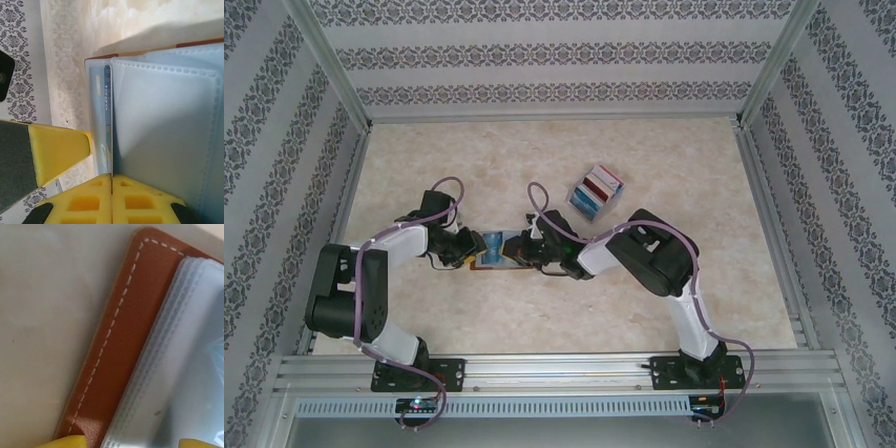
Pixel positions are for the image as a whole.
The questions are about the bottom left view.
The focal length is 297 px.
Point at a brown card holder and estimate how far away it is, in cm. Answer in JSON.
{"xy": [120, 334], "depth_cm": 8.3}
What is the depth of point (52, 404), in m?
0.085
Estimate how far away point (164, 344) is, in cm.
8.4
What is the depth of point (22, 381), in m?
0.078
